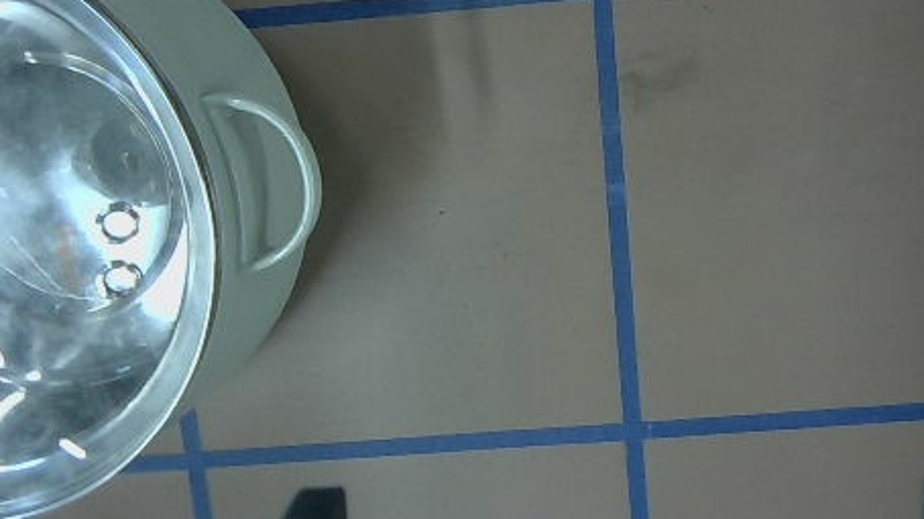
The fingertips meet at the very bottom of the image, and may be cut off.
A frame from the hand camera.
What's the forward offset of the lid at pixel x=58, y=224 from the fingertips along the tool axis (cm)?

Approx. 28.4cm

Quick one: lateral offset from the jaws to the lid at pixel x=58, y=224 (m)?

Left: 0.248m

